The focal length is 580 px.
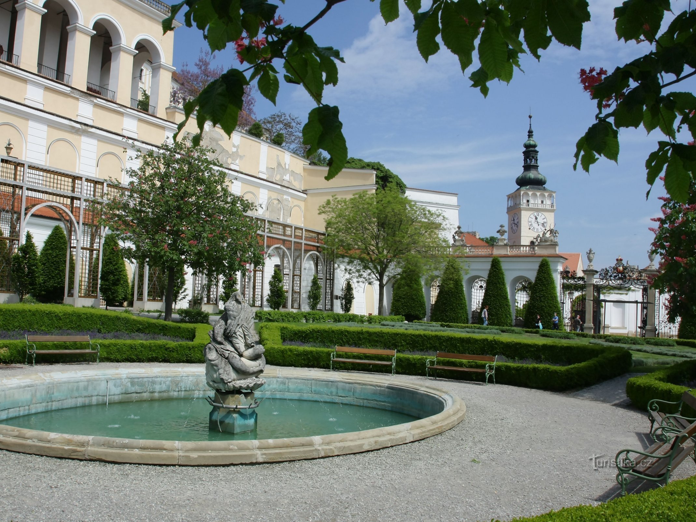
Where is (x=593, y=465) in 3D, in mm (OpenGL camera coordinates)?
(2891, -2417, -6922)

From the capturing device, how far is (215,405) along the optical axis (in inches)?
340

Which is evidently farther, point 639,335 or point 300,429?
point 639,335

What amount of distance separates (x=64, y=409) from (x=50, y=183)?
529 inches

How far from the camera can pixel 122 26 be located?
31543 mm

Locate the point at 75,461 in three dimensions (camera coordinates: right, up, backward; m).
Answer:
(-2.87, -2.11, -6.04)

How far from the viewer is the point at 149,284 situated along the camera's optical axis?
2615 cm

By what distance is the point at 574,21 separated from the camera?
2558mm

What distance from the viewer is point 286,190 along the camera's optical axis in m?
44.6

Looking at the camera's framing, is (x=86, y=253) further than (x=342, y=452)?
Yes

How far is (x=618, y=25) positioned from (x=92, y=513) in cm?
508

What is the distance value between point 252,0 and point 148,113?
33435 millimetres

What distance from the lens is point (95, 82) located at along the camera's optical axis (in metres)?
35.3

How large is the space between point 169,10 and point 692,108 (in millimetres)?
36827

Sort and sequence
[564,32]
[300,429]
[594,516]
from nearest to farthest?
1. [564,32]
2. [594,516]
3. [300,429]

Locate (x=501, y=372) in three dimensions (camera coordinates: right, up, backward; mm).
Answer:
(3726, -2705, -14179)

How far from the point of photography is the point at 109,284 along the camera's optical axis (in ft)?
76.7

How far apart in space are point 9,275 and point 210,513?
17972mm

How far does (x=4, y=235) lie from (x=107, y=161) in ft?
38.8

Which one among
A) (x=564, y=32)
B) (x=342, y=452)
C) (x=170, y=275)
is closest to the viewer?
(x=564, y=32)

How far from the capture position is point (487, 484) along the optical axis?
5950 millimetres

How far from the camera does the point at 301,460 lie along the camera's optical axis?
6.45 meters
